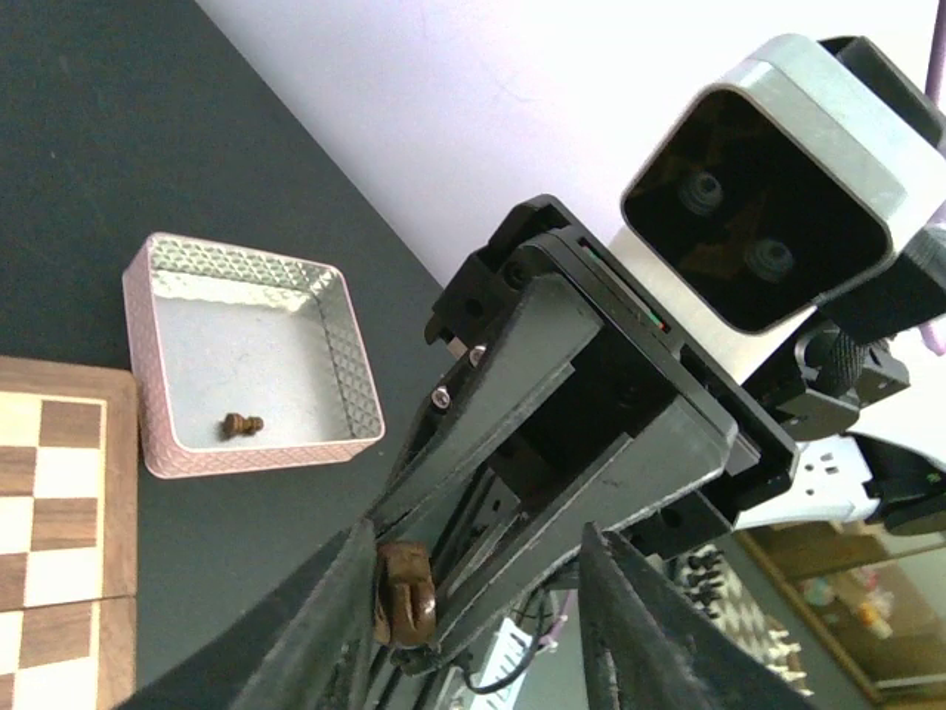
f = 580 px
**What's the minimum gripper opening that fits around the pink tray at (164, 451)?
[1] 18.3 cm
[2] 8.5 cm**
1

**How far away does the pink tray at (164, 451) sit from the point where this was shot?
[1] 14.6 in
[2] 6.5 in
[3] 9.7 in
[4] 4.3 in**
1

